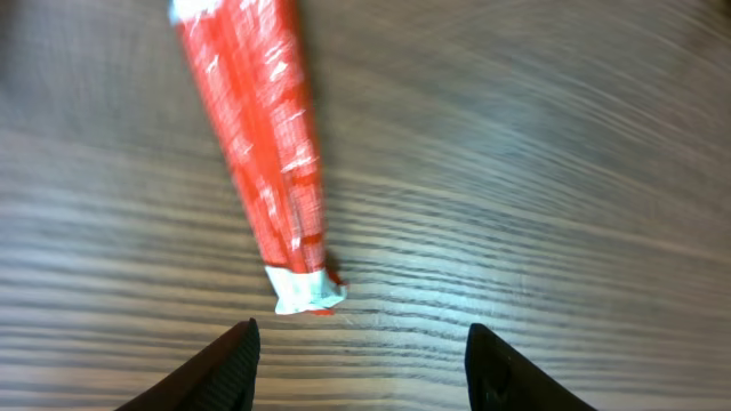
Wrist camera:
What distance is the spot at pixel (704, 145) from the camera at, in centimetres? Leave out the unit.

16.4

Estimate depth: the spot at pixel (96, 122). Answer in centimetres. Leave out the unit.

11.7

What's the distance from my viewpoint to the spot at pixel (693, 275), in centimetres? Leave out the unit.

19.8

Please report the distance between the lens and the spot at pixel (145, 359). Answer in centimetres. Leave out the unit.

15.7

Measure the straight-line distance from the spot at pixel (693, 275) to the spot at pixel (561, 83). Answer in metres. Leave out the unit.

0.146

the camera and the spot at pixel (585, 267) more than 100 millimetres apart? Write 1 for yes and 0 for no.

1

